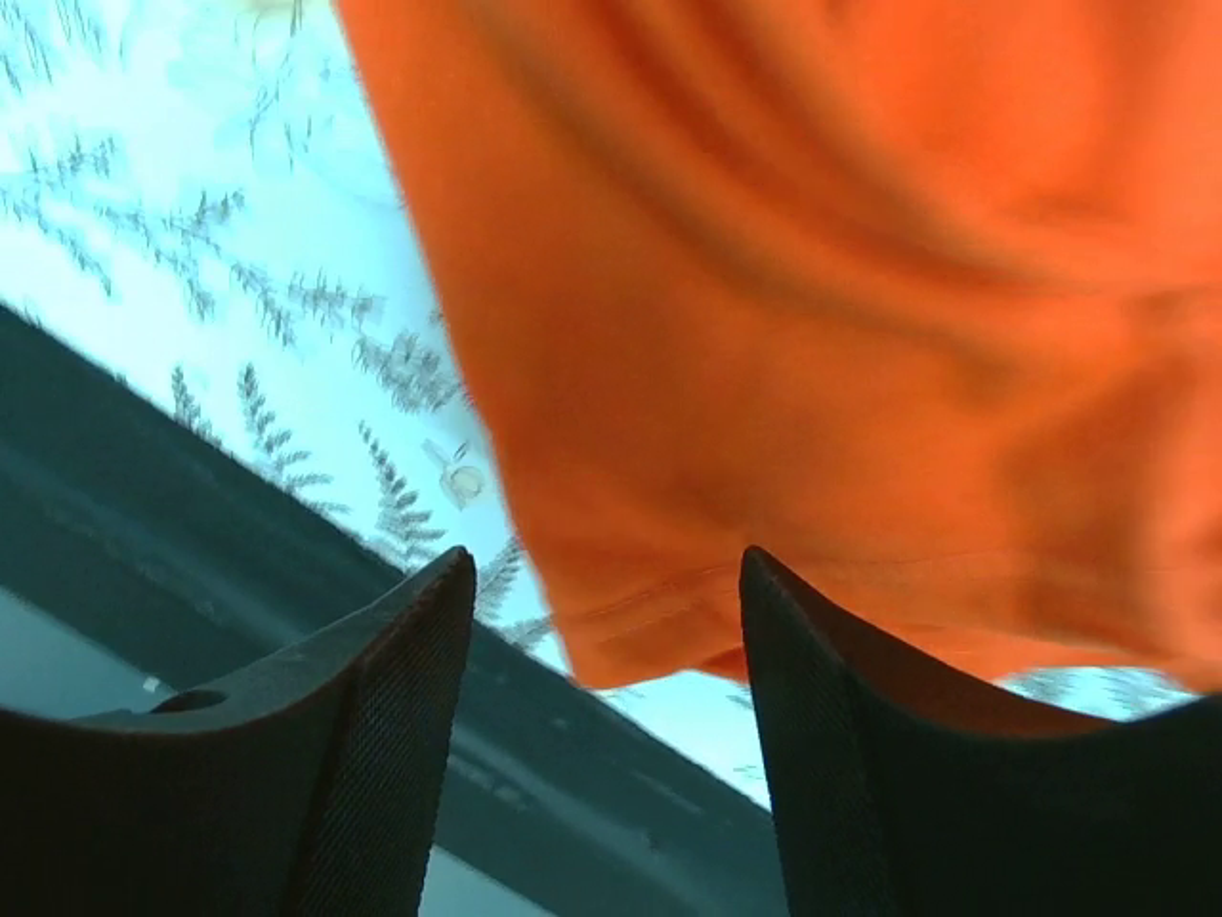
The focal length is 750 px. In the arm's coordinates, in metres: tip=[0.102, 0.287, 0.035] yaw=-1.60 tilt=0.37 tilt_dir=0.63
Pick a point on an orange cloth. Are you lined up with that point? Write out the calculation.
Orange cloth: at (837, 285)
Going straight down, the gripper lands at: (628, 500)
Offset right in the picture ≈ 0.036 m
Offset up in the picture ≈ 0.053 m
Picture right, in the arm's axes = (cos(yaw), sin(yaw)) = (cos(-1.60), sin(-1.60)) = (-0.029, -1.000)
Picture up, in the arm's axes = (-sin(yaw), cos(yaw)) = (1.000, -0.029)
Move = offset right × picture right + offset up × picture up = 0.036 × (-0.029, -1.000) + 0.053 × (1.000, -0.029) = (0.052, -0.038) m
New position = tip + move = (0.102, 0.287) + (0.052, -0.038) = (0.154, 0.249) m
Length of the move = √(0.052² + (-0.038)²) = 0.064 m
Lined up (within 0.02 m)? 0.064 ≥ 0.02, so no
